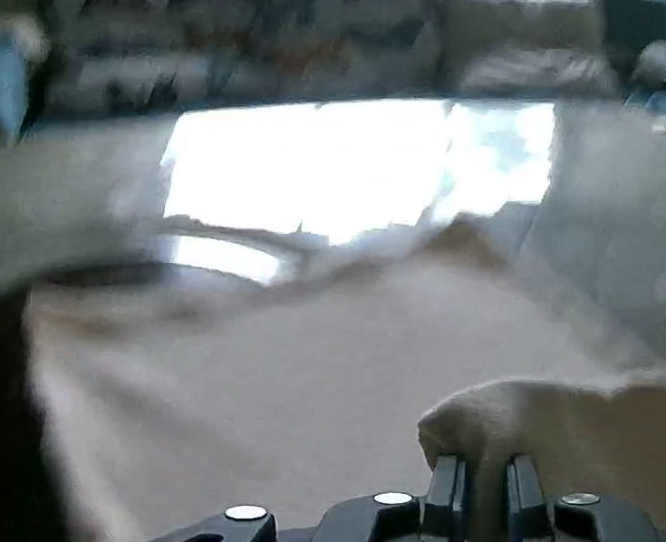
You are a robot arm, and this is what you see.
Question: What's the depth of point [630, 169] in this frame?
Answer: about 57.9 cm

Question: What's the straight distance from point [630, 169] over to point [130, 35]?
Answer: about 144.2 cm

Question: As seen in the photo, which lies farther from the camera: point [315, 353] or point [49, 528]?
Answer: point [315, 353]

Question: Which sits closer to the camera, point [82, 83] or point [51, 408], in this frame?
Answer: point [51, 408]

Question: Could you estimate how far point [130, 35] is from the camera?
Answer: about 164.6 cm

